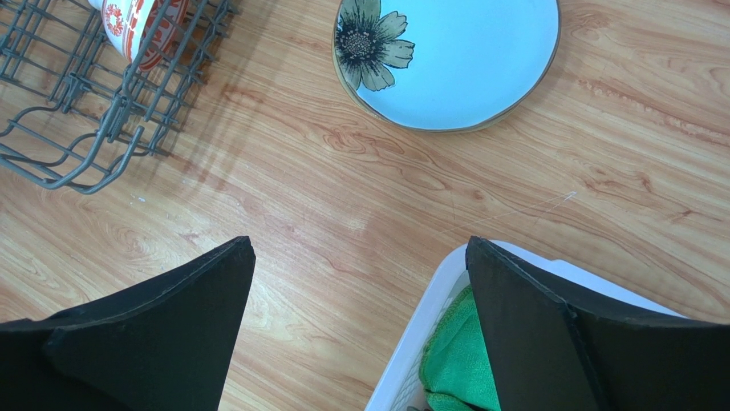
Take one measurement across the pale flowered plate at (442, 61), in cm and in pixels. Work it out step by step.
Real size ≈ 18.6 cm
Edges: (335, 65), (549, 65)
Apparent size = 549 - 335 = 214 px
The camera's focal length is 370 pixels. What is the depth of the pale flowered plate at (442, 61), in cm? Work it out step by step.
Distance from the camera = focal length × real size / apparent size = 370 × 18.6 / 214 = 32.2 cm
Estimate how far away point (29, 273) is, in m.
0.416
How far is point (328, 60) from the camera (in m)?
0.383
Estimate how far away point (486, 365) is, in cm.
27.9
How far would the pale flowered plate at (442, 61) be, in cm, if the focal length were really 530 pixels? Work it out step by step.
Distance from the camera = focal length × real size / apparent size = 530 × 18.6 / 214 = 46.1 cm
